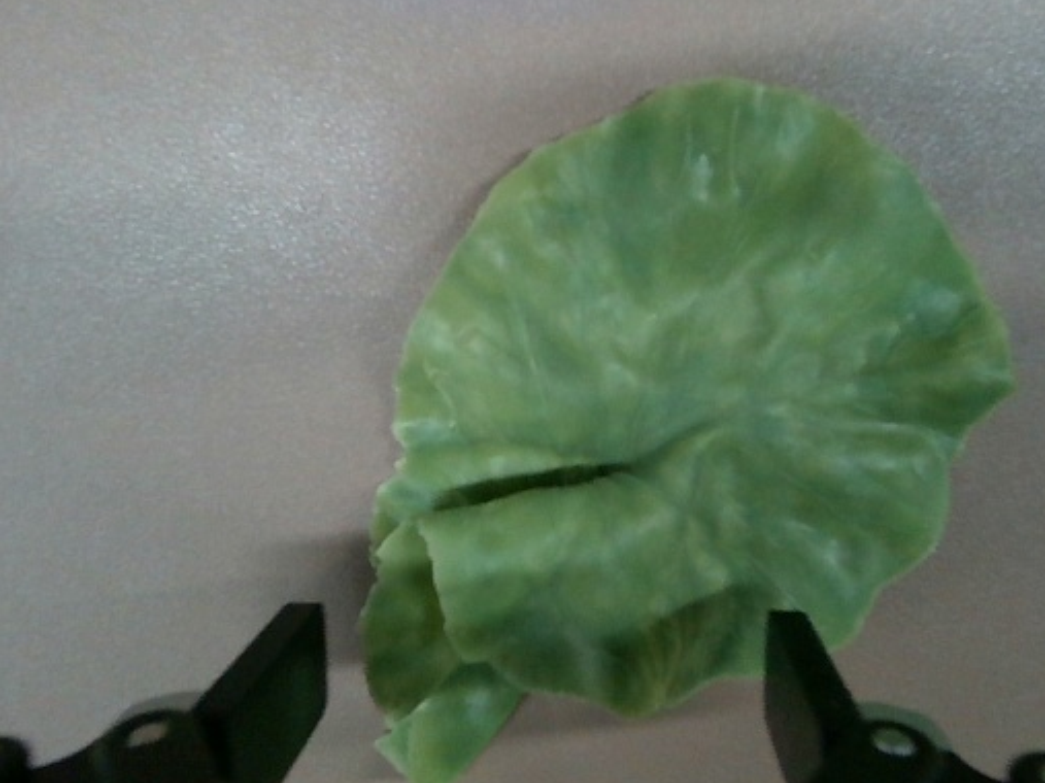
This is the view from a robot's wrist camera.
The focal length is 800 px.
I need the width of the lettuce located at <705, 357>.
11.9 centimeters

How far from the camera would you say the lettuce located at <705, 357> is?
14.6 centimeters

